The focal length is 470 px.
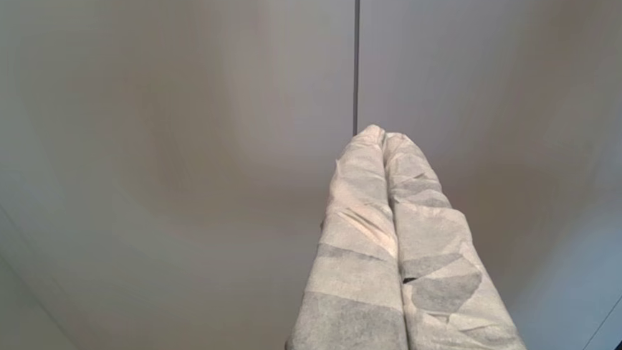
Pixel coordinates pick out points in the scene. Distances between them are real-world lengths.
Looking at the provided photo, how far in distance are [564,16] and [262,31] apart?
0.30 metres

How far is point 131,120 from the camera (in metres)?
0.54

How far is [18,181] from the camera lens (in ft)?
2.02

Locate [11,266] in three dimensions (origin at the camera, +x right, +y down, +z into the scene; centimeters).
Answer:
(-45.9, 14.1, 74.5)

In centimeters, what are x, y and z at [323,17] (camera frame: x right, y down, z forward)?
(1.3, -15.3, 45.1)

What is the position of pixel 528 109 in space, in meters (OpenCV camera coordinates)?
(0.250, -0.075, 0.517)

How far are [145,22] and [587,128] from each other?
504 millimetres

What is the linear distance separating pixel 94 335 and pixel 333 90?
0.70 metres

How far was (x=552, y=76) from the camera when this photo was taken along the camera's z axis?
487mm

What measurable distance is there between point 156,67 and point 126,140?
11.3 centimetres

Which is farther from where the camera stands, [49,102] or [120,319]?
[120,319]

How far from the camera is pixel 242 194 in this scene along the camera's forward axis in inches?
24.45

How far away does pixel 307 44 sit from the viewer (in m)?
0.47

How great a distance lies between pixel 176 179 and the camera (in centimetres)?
60.5

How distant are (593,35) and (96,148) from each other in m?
0.57

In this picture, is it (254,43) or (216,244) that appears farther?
(216,244)

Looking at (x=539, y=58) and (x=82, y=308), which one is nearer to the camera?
(x=539, y=58)

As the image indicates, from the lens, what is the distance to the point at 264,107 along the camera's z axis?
526 mm

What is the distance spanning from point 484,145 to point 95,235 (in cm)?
54.9

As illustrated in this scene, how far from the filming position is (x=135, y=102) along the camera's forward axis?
1.726ft

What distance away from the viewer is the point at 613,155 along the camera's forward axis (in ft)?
1.84
